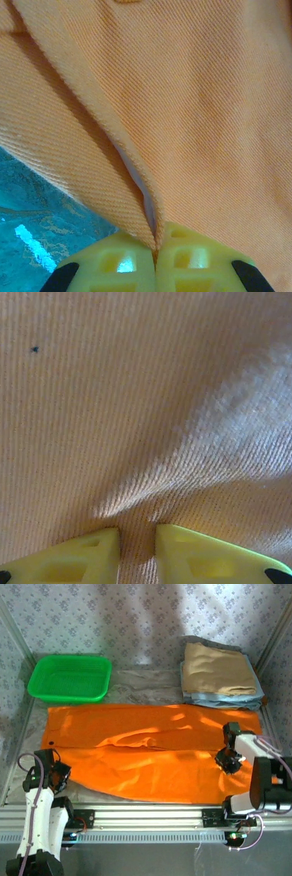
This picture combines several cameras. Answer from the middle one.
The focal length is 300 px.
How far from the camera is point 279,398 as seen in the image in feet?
0.245

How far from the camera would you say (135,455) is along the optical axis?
0.077 meters

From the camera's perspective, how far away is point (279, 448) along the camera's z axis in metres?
0.081

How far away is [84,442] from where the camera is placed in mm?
75

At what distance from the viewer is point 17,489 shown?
0.079m

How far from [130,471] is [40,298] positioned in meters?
0.046

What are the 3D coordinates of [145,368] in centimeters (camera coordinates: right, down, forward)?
(0.0, -1.6, 6.9)

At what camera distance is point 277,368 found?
72 mm

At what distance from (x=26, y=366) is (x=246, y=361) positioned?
0.167 ft

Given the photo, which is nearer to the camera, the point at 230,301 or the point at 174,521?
the point at 230,301

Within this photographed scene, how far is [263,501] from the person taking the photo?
0.297ft

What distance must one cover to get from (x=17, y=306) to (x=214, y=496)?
0.230ft

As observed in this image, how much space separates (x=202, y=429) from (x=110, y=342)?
31mm

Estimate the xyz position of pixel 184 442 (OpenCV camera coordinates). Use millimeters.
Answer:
(10, 1, 77)

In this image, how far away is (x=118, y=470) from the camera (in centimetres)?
7.9

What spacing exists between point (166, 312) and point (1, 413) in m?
0.045

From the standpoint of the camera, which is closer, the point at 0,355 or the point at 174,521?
the point at 0,355

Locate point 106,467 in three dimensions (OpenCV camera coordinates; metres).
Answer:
(-0.010, 0.008, 0.078)

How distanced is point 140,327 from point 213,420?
2.9cm

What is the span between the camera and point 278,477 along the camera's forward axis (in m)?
0.087
